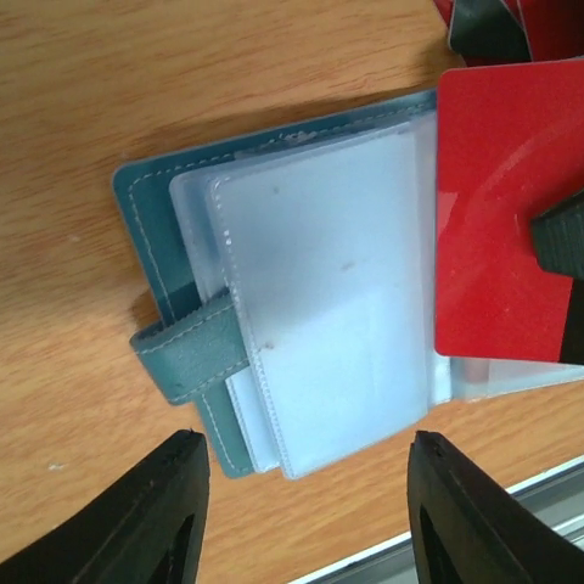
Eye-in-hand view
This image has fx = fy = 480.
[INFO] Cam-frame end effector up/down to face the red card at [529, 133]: up
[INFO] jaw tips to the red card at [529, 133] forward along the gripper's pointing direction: 4.7 cm
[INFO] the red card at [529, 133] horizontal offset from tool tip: right: 5.2 cm
